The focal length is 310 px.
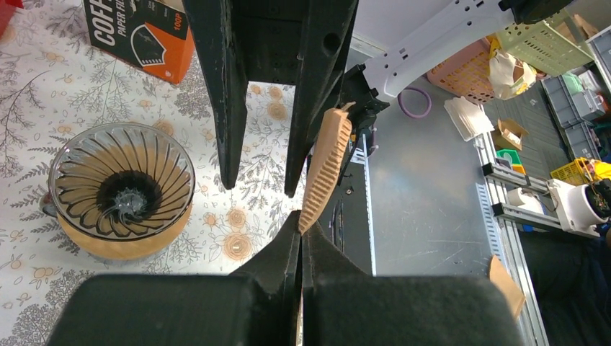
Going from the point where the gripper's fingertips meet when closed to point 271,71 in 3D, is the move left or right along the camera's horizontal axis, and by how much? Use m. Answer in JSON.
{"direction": "left", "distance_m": 0.021}

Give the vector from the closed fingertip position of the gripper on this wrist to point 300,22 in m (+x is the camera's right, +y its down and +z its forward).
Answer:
(-0.001, -0.100, 0.014)

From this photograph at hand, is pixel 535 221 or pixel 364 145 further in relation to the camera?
pixel 535 221

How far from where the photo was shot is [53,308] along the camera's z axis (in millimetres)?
332

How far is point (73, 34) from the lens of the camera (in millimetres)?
456

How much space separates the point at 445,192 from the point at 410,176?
106 mm

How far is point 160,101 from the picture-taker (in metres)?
0.48

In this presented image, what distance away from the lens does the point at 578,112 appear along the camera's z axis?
3123mm

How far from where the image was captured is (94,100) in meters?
0.44

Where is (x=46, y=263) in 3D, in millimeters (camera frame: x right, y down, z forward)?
(-292, 98, 344)

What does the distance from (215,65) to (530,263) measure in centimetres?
92.1

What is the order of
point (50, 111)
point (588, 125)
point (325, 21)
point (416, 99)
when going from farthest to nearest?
point (588, 125), point (416, 99), point (50, 111), point (325, 21)

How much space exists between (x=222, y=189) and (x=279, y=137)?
0.489ft

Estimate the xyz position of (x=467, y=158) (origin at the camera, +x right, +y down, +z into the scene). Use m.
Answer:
(0.421, -0.047, 0.807)

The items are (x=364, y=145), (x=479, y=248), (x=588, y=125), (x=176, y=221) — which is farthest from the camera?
(x=588, y=125)

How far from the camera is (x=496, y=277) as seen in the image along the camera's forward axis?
669 mm

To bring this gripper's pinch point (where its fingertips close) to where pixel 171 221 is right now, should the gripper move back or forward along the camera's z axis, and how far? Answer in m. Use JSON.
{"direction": "forward", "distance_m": 0.122}

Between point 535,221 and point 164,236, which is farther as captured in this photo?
point 535,221

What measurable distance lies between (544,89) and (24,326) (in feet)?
14.55

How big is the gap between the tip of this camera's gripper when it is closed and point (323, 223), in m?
0.38

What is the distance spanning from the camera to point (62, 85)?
0.42m

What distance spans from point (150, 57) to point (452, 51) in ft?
1.43

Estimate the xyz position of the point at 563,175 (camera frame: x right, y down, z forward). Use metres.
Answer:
(2.182, -0.007, 2.602)

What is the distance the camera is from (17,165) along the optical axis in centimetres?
36.6

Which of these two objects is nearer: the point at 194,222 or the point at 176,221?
the point at 176,221

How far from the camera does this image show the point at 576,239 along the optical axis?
0.88 meters

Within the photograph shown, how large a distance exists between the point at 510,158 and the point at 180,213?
2652 millimetres
